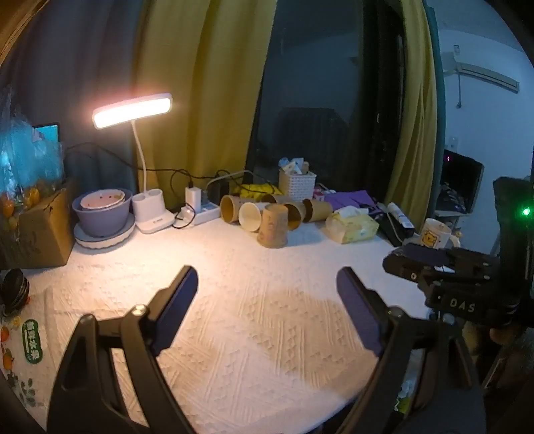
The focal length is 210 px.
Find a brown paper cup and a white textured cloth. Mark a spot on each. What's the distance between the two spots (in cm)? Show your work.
Brown paper cup: pixel (317, 210), depth: about 52.7 cm
White textured cloth: pixel (266, 353), depth: about 22.1 cm
Gap in the image plane: about 23.7 cm
Depth gap = 52.7 - 22.1 = 30.6 cm
Straight-line distance = sqrt(gap in the image plane^2 + depth gap^2) = sqrt(23.7^2 + 30.6^2) = 38.7 cm
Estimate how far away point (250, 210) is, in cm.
46.8
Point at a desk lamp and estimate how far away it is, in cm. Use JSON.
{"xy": [153, 217], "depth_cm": 45.1}
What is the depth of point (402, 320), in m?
0.064
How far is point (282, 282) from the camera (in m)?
0.345
